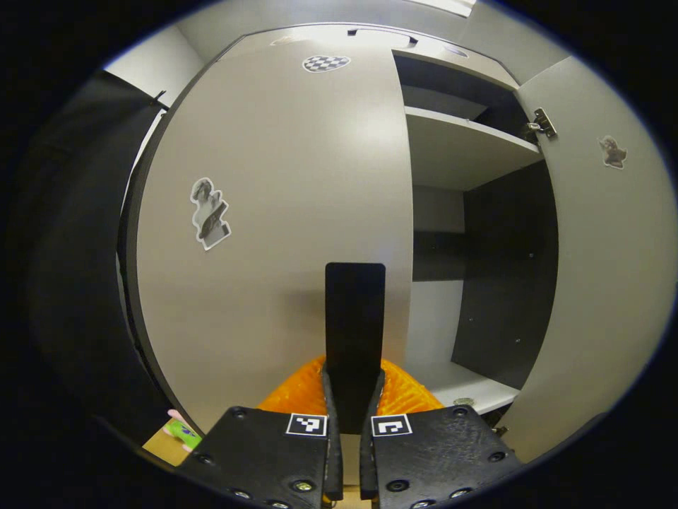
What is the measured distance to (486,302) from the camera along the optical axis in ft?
1.13

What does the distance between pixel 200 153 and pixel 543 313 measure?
0.45m

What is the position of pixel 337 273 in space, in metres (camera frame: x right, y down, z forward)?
(-0.001, 0.011, 0.115)

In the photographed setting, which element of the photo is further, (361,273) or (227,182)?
(227,182)

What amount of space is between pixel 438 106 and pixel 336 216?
1.241ft

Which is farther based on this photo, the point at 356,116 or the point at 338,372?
the point at 356,116

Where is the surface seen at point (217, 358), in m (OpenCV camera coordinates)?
(-0.110, 0.103, 0.159)

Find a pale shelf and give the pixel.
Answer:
[462,141]

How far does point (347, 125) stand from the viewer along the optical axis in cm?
16.8

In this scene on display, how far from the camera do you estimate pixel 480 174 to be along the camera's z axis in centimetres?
31.1

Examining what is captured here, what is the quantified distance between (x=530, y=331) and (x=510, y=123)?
0.37 metres

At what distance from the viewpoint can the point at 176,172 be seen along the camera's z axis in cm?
15.7

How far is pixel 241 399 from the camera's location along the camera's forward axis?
0.521ft

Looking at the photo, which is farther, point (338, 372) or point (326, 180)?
point (326, 180)

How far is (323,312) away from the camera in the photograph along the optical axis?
0.17 metres

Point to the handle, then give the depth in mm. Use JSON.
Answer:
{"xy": [354, 340], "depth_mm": 113}

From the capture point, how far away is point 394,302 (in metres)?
0.17

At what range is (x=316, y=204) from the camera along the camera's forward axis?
6.53 inches

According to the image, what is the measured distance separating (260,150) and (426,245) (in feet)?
1.23
